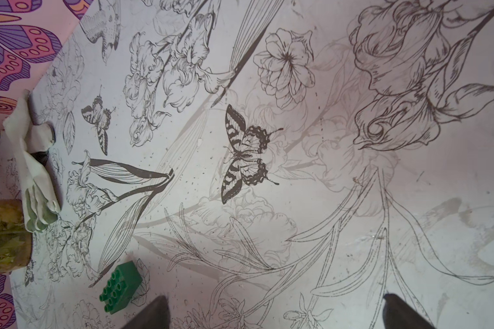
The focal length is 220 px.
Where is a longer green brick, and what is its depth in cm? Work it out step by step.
Location: (121, 287)
Endpoints: (108, 280), (133, 295)
Apparent size = √((133 − 108)² + (295 − 280)²) = 29 px
Real size ≈ 3.6 cm
Depth = focal length × real size ÷ apparent size = 220 × 3.6 ÷ 29 = 27.3 cm
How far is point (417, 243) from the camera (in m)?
0.150
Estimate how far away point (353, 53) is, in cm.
16.3
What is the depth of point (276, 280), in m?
0.201
